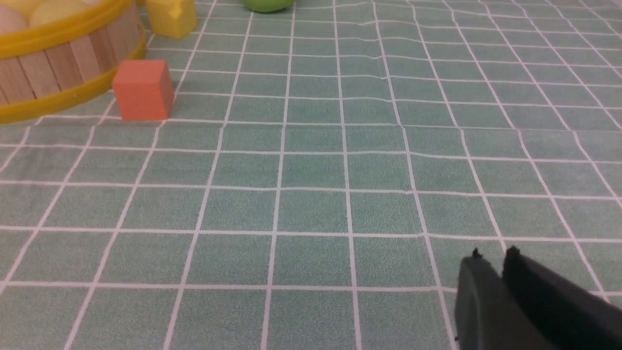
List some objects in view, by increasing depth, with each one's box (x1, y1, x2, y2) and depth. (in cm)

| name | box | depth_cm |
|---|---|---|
| red cube | [112, 60, 174, 121] | 33.3 |
| yellow basket | [0, 0, 146, 123] | 33.6 |

